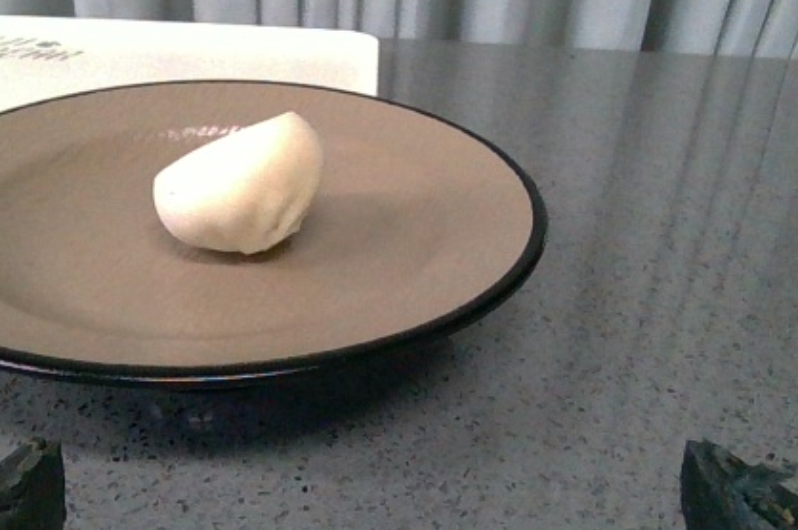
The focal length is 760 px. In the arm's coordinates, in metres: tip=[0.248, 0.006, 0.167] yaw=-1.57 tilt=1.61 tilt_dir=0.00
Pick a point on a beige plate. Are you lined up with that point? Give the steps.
Beige plate: pixel (12, 244)
Going straight down, the gripper lands: below the image
Gap right in the image ≈ -0.106 m
Gap up in the image ≈ 0.160 m
Image right, in the arm's axes = (cos(yaw), sin(yaw)) = (cos(-1.57), sin(-1.57)) = (0.001, -1.000)
Image up, in the arm's axes = (-sin(yaw), cos(yaw)) = (1.000, 0.001)
Move = gap right * image right + gap up * image up = -0.106 * (0.001, -1.000) + 0.160 * (1.000, 0.001) = (0.160, 0.106) m
New position = tip + move = (0.248, 0.006) + (0.160, 0.106) = (0.408, 0.112) m
Length of the move = sqrt(0.160^2 + 0.106^2) = 0.192 m
Lined up (within 0.02 m)? 0.192 >= 0.02, so no
